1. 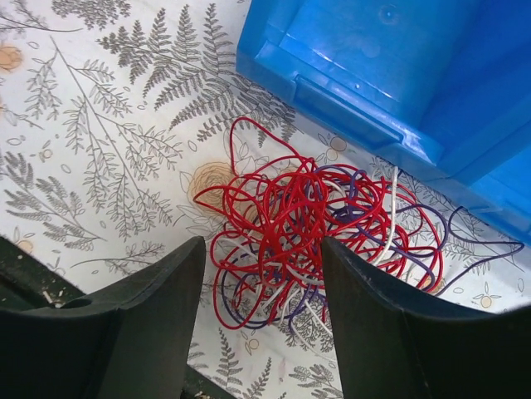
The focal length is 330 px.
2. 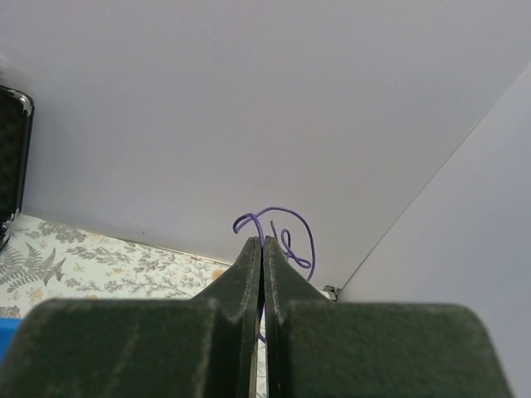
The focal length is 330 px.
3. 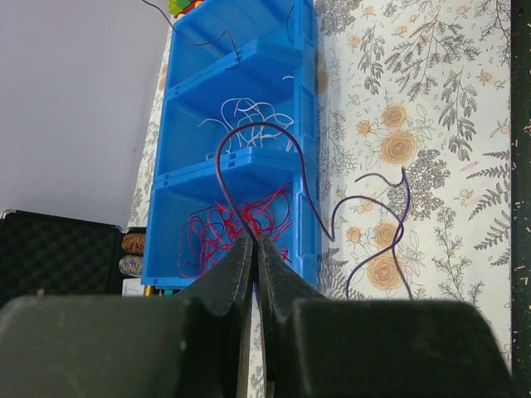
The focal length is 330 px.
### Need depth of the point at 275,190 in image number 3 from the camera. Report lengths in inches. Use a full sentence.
The range from the camera to the point at 275,190 in image number 3 is 18.6 inches.

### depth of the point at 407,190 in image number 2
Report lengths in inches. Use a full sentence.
Along the camera's viewing axis, the point at 407,190 in image number 2 is 24.2 inches out.

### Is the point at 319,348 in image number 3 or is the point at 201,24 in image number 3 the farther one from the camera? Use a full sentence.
Between the point at 319,348 in image number 3 and the point at 201,24 in image number 3, the object deeper in the scene is the point at 201,24 in image number 3.

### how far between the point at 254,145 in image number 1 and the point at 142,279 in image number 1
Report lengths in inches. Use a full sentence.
The point at 254,145 in image number 1 and the point at 142,279 in image number 1 sit about 6.5 inches from each other.

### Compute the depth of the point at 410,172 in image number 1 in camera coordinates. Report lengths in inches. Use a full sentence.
From the lens, the point at 410,172 in image number 1 is about 8.8 inches away.

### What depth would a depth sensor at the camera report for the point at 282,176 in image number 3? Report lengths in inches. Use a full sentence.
The camera sees the point at 282,176 in image number 3 at a depth of 16.3 inches.

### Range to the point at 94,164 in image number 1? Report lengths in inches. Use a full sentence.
In camera coordinates, the point at 94,164 in image number 1 has a depth of 9.1 inches.

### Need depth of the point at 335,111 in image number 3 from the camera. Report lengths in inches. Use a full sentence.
The point at 335,111 in image number 3 sits 17.9 inches from the camera.

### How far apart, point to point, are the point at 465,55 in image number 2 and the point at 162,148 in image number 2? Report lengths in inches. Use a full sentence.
As the crow flies, the point at 465,55 in image number 2 to the point at 162,148 in image number 2 is 19.3 inches.

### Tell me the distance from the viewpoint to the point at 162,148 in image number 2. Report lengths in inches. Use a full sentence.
The point at 162,148 in image number 2 has a depth from the camera of 21.4 inches.

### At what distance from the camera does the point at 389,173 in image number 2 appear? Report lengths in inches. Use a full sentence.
Relative to the camera, the point at 389,173 in image number 2 sits at a depth of 23.2 inches.

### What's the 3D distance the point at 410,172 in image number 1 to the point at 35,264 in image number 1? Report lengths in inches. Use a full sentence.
The point at 410,172 in image number 1 and the point at 35,264 in image number 1 sit about 10.6 inches from each other.

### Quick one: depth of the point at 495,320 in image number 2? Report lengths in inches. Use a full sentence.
The distance between the lens and the point at 495,320 in image number 2 is 16.6 inches.

